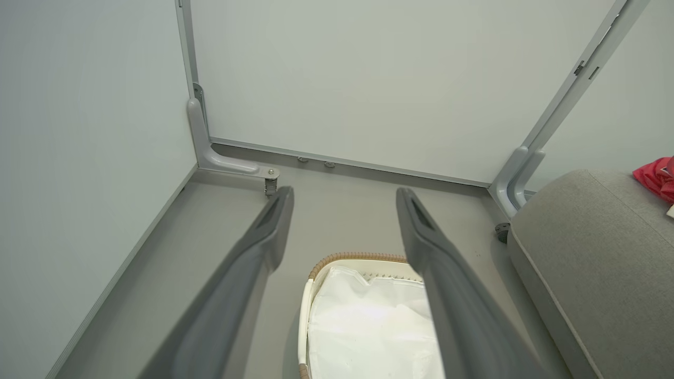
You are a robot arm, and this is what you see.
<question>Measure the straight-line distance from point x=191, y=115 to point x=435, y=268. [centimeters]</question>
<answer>64.7 centimeters.</answer>
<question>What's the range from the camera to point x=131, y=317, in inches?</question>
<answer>17.8 inches.</answer>
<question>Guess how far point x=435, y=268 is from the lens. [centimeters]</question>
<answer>6.9 centimeters.</answer>
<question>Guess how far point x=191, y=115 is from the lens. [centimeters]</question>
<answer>57.8 centimeters.</answer>
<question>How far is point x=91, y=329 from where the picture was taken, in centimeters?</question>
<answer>42.2 centimeters.</answer>
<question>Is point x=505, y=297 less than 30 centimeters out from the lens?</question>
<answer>Nope.</answer>
